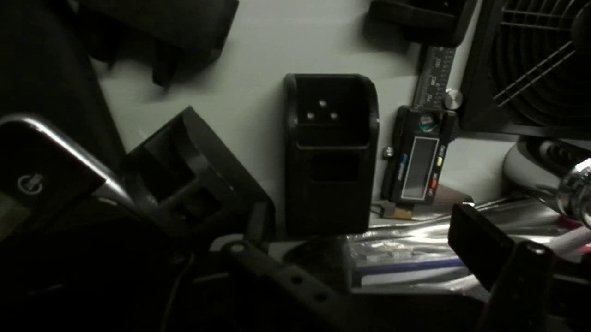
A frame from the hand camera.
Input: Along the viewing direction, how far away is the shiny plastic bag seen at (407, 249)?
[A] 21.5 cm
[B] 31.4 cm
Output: [A] 21.5 cm
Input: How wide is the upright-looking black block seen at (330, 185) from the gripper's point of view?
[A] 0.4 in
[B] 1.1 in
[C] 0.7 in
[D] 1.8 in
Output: [D] 1.8 in
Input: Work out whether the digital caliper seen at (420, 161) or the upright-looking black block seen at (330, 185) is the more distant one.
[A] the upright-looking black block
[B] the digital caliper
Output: [B] the digital caliper
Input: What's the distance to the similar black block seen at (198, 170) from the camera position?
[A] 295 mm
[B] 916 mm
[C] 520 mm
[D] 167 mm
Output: [D] 167 mm
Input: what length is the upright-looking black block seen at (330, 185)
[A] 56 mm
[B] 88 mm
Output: [B] 88 mm
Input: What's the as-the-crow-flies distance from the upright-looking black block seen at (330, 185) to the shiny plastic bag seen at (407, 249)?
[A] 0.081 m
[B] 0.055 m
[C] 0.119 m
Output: [A] 0.081 m
